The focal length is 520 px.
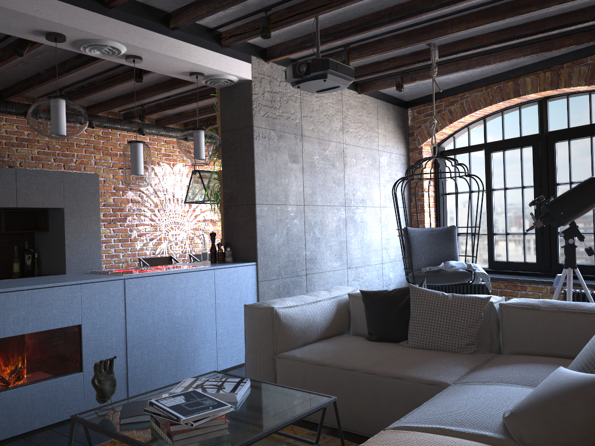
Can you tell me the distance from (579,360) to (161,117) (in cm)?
632

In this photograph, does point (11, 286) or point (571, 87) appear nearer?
point (11, 286)

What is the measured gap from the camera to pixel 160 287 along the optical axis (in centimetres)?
366

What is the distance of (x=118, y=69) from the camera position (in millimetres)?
5045

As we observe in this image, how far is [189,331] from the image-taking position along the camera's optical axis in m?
3.85

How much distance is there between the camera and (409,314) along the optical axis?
3169 millimetres

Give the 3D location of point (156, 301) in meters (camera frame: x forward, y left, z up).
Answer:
(3.63, 0.99, -0.53)

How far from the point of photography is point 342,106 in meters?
5.53

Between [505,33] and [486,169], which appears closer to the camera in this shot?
[505,33]

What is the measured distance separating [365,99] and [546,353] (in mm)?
3813

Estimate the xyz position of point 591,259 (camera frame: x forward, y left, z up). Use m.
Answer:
(38.50, -21.99, -2.46)

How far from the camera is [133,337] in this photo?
348cm

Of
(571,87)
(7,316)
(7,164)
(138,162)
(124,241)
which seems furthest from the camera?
(124,241)

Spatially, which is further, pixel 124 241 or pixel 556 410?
pixel 124 241

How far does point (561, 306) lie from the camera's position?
2848 mm

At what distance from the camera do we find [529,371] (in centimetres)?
243

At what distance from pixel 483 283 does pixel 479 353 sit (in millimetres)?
2807

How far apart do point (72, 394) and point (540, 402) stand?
8.67 feet

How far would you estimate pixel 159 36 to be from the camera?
3.70m

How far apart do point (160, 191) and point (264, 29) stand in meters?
4.07

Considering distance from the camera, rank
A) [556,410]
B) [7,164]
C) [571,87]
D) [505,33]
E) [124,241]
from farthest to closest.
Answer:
[124,241], [7,164], [571,87], [505,33], [556,410]

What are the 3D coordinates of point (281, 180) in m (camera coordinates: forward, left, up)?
(4.71, 0.15, 0.42)

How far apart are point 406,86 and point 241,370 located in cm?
376
